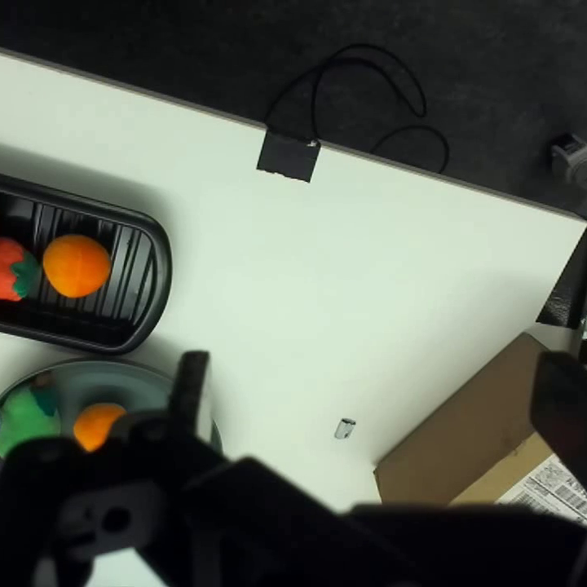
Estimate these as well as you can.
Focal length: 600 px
the brown cardboard box at (470,451) distance from lens: 60.9 cm
the orange ball at (76,259) real width: 5.7 cm
